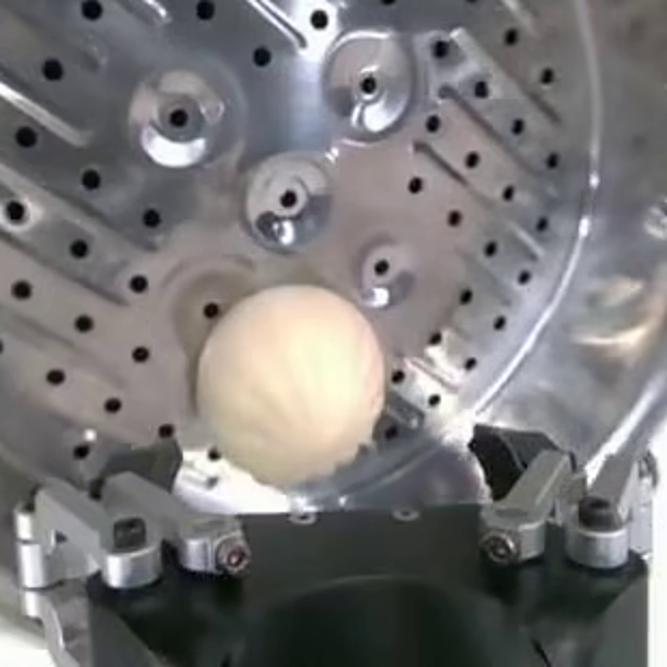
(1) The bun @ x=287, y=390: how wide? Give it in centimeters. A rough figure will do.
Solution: 7
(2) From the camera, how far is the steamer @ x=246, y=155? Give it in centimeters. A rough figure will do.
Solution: 25
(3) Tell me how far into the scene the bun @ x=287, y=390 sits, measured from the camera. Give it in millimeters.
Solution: 234
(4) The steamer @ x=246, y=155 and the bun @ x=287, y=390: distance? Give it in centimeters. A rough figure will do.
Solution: 8
